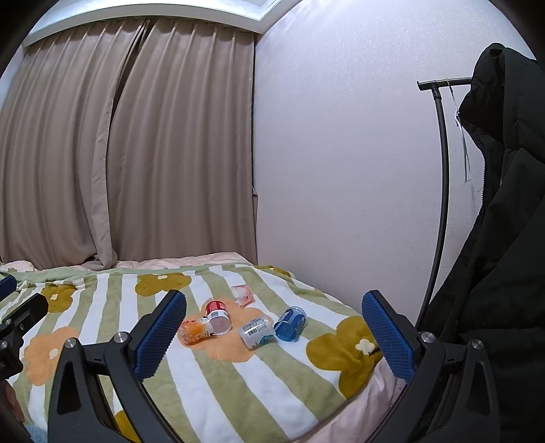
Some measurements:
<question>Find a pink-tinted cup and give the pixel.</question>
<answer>(243, 295)</answer>
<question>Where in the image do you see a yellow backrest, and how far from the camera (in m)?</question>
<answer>not in the image</answer>
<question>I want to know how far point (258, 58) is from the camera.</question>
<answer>1.250 meters</answer>
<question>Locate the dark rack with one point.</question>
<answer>(445, 191)</answer>
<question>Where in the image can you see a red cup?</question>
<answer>(217, 315)</answer>
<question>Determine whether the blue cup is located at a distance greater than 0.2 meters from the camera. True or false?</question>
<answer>true</answer>
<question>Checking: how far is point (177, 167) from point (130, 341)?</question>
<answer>1.295 meters</answer>
